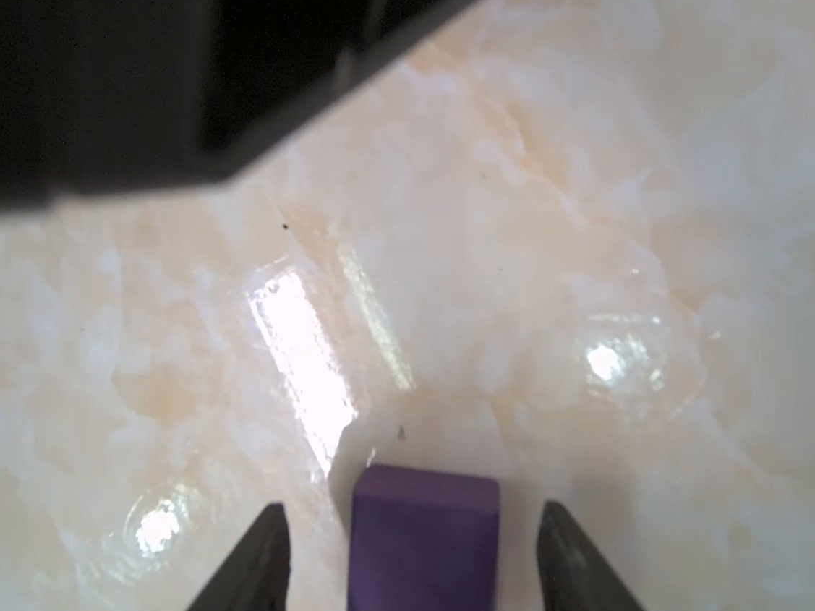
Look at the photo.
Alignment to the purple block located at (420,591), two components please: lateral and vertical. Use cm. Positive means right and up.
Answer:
+0.1, -0.6
